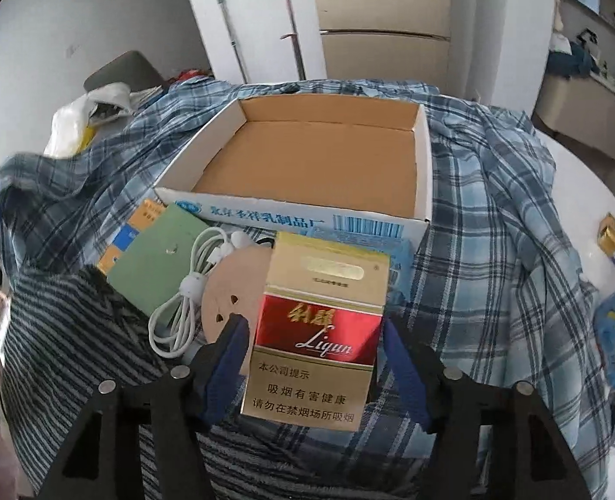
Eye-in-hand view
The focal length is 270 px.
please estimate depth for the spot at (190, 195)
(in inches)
8.2 in.

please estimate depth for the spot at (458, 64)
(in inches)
42.8 in.

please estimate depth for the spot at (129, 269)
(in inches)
7.4 in.

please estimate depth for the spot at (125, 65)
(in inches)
27.4 in.

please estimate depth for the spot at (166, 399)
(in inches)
2.4 in.

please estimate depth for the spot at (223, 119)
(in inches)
11.7 in.

